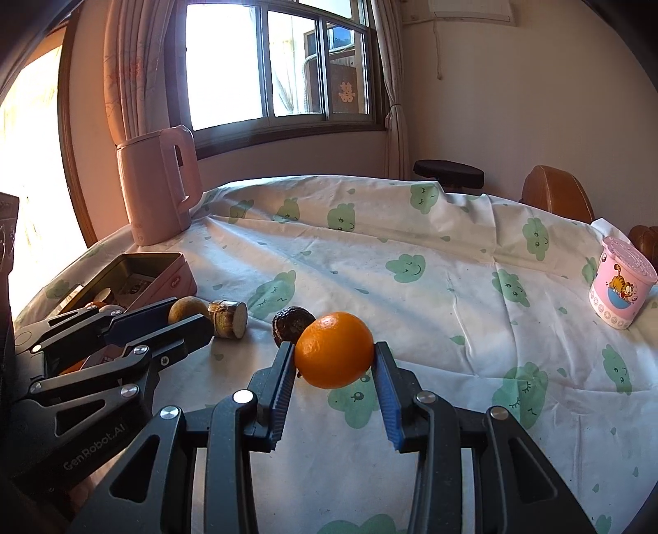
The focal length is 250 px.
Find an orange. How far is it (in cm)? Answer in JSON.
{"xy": [334, 351], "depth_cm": 10.7}
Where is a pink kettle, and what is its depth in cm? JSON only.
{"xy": [161, 192], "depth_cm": 36.5}
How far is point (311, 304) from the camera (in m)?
0.23
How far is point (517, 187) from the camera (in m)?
1.67
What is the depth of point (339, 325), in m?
0.11
